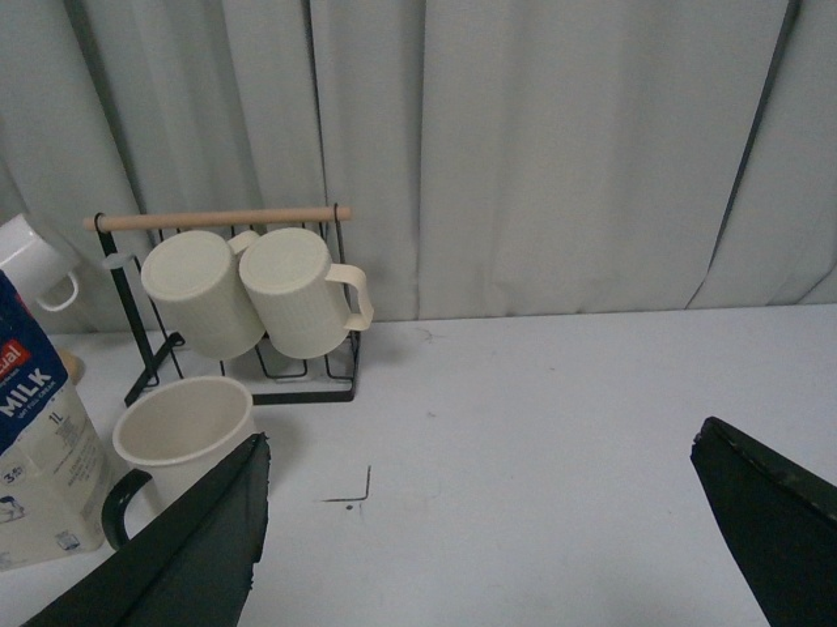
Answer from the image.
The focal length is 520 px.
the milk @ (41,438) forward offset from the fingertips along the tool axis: 174 millimeters
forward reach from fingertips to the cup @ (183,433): 244 millimeters
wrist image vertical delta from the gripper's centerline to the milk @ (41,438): down 164 millimeters
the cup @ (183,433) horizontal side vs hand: left
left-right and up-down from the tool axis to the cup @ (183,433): left 201 millimeters / down 223 millimeters
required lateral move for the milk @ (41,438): left
